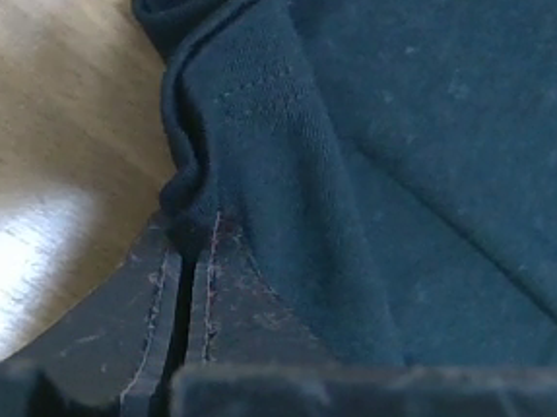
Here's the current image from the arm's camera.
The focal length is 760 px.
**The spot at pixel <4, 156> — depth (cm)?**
That's 14.7 centimeters.

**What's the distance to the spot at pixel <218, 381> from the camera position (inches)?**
It's roughly 1.4 inches from the lens.

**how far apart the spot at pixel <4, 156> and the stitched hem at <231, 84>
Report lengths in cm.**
About 4.8 centimeters, straight-line.

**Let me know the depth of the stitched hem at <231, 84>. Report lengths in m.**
The camera is 0.156 meters from the stitched hem at <231, 84>.

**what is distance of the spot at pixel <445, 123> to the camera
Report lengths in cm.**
18.5 centimeters from the camera.

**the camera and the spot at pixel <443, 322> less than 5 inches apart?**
no

